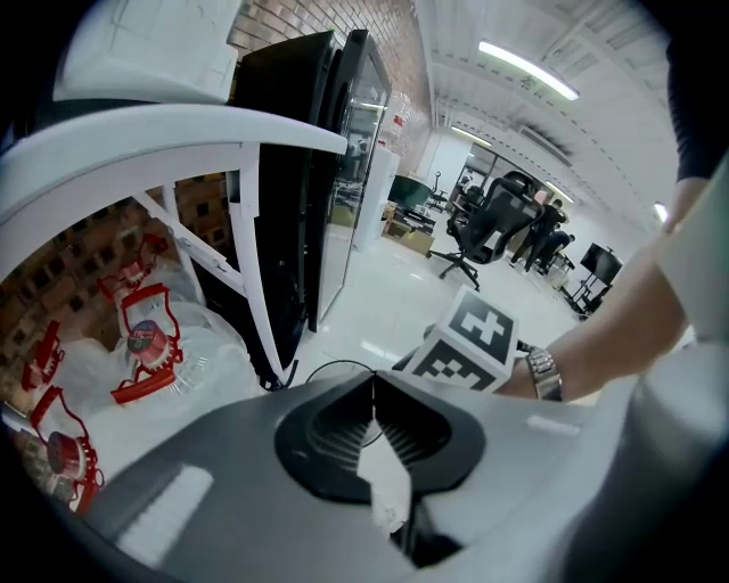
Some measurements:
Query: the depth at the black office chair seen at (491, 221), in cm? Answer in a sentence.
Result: The distance from the camera to the black office chair seen at (491, 221) is 112.5 cm.
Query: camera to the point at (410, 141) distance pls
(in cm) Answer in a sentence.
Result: The camera is separated from the point at (410, 141) by 245.1 cm.
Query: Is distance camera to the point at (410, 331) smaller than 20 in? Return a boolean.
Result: false
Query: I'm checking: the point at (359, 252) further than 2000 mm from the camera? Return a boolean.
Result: false
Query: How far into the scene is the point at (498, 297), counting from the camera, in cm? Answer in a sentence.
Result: The point at (498, 297) has a depth from the camera of 167.5 cm.
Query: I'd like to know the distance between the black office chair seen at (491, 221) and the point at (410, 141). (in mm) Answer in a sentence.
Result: The straight-line distance between the black office chair seen at (491, 221) and the point at (410, 141) is 2476 mm.
